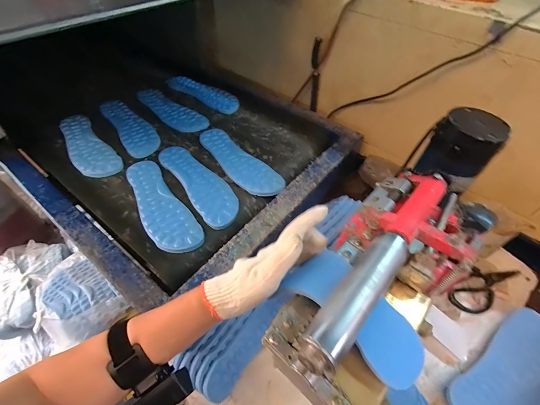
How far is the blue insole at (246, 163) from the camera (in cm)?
60.0
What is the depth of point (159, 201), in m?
0.511
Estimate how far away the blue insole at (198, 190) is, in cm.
56.0
